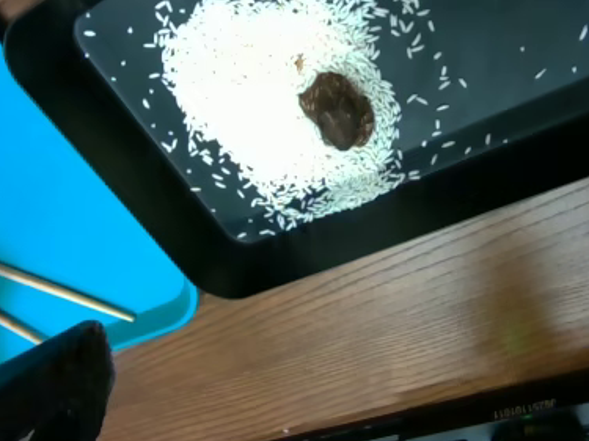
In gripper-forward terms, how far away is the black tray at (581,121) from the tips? 18cm
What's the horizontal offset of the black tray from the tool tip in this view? 12cm right
